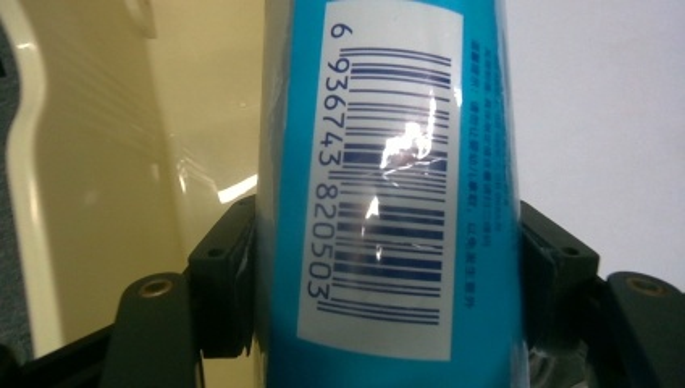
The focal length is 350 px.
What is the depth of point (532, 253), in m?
0.076
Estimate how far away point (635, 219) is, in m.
0.365
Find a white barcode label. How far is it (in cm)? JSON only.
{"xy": [377, 295], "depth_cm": 6.3}
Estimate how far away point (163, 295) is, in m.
0.064
